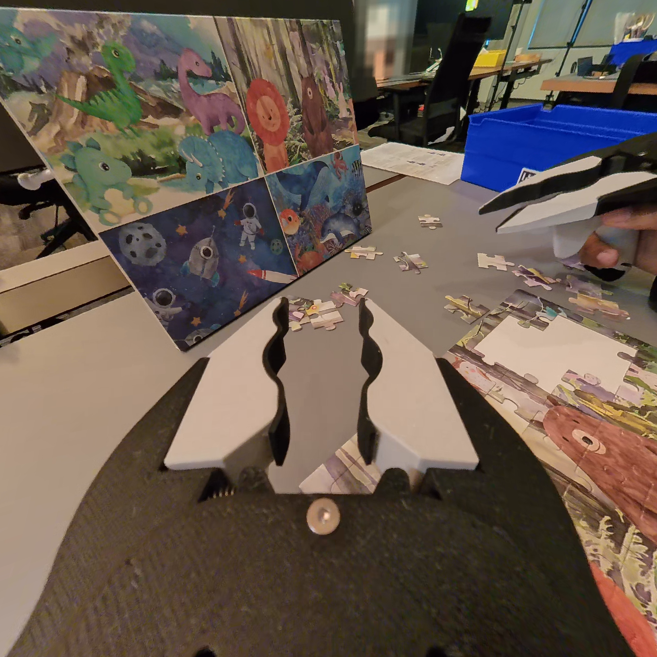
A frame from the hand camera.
1. Range to the surface at 13,414 in cm?
21.4 centimeters
2. Is the distance from the camera to the surface at 533,357 smaller than the distance from the camera to the surface at 261,507?
nope
3. How much farther into the scene does the surface at 463,136 lie than the surface at 254,393 in cm?
300.5 centimeters
4. Depth estimate for the surface at 500,356, please. Use cm.
23.9 centimeters
5. Q: distance between the surface at 345,145 and the surface at 463,136 in cm?
368.1 centimeters
